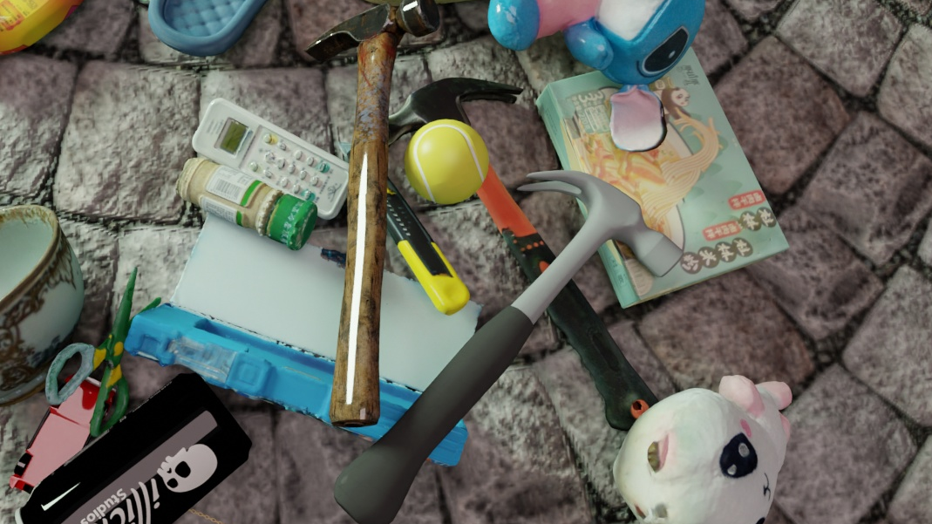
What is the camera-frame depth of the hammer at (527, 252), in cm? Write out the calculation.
Opposite edges: (416, 89), (657, 401)
Real size across the view ~ 32.5 cm
Size in pixels = sqrt((657 - 416)**2 + (401 - 89)**2) = 394 px
Focal length ~ 800 px
Distance from the camera = focal length * real size / size in pixels = 800 * 32.5 / 394 = 66.0 cm
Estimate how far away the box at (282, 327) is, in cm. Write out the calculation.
Opposite edges: (126, 349), (480, 307)
Real size across the view ~ 26.7 cm
Size in pixels = sqrt((480 - 126)**2 + (349 - 307)**2) = 356 px
Distance from the camera = focal length * real size / size in pixels = 800 * 26.7 / 356 = 60.0 cm
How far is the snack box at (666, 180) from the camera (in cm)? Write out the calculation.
Opposite edges: (589, 72), (681, 289)
Real size across the view ~ 19.8 cm
Size in pixels = sqrt((681 - 589)**2 + (289 - 72)**2) = 236 px
Distance from the camera = focal length * real size / size in pixels = 800 * 19.8 / 236 = 67.1 cm
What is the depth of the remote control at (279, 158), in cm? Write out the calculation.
Opposite edges: (200, 121), (345, 196)
Real size across the view ~ 13.3 cm
Size in pixels = sqrt((345 - 200)**2 + (196 - 121)**2) = 163 px
Distance from the camera = focal length * real size / size in pixels = 800 * 13.3 / 163 = 65.3 cm
